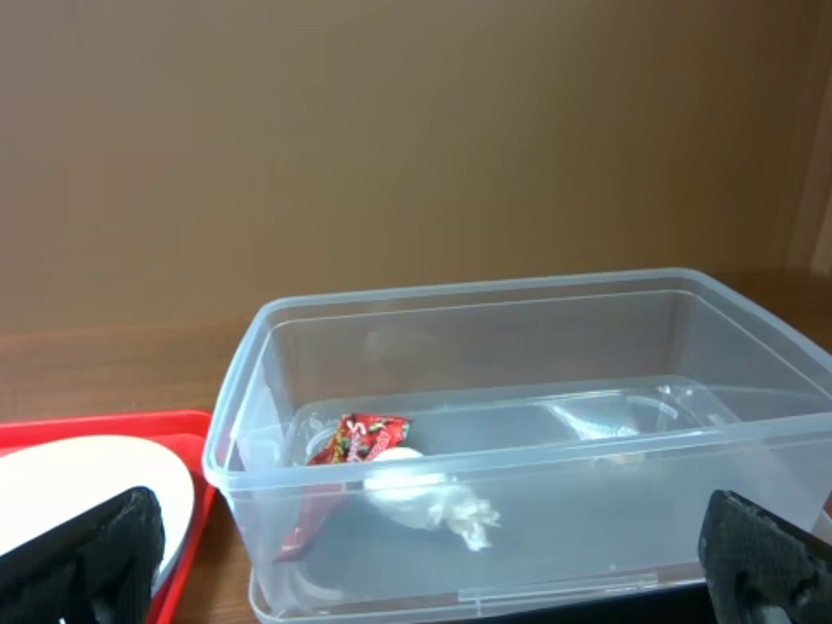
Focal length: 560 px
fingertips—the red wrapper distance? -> 30.2 centimetres
